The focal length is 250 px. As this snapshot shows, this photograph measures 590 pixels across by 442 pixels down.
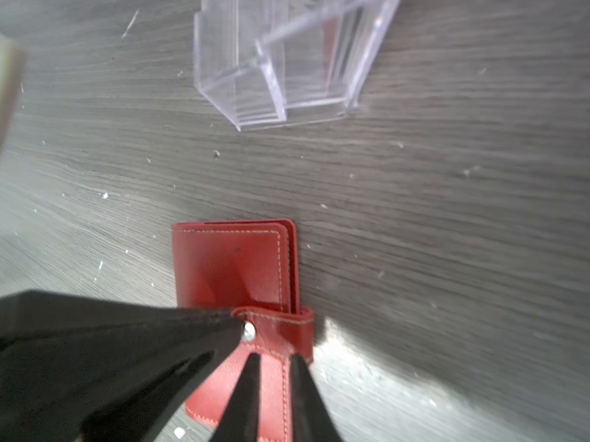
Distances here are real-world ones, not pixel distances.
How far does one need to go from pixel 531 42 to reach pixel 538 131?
0.03 m

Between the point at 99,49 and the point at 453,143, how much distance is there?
0.23 metres

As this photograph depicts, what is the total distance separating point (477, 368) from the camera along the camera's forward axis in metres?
0.10

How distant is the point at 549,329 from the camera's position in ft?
0.29

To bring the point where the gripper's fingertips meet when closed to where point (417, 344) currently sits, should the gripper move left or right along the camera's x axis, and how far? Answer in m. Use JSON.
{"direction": "right", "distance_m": 0.057}

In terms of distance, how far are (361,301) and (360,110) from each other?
0.251 feet

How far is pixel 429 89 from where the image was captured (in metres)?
0.10

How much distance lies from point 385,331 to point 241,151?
0.10m

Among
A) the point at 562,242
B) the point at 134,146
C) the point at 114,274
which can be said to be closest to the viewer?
the point at 562,242

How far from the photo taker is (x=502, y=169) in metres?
0.09

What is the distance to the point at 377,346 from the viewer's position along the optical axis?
111 mm

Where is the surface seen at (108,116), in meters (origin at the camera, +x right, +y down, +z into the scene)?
(-0.138, -0.072, 0.173)

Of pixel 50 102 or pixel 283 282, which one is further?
pixel 50 102

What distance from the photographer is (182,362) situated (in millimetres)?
96

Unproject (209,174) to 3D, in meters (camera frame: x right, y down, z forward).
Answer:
(-0.050, -0.025, 0.139)

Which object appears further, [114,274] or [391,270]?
[114,274]

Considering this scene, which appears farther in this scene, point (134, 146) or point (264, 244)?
point (134, 146)

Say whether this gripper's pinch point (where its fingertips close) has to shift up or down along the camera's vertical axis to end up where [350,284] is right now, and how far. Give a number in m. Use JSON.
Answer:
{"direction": "up", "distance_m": 0.024}

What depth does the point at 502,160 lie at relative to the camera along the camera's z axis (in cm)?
8.9

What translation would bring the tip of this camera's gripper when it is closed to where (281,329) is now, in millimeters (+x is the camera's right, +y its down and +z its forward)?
(2, -6, 16)

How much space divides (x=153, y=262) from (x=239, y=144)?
0.10 meters

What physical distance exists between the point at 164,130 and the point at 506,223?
17.4 centimetres

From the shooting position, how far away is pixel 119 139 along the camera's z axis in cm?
17.0

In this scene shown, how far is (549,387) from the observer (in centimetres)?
8.9

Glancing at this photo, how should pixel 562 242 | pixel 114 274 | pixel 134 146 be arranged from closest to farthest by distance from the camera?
pixel 562 242 → pixel 134 146 → pixel 114 274

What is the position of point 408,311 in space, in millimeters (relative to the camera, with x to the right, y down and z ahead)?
(46, 35, 105)

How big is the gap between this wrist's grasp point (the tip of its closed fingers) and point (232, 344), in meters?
0.03
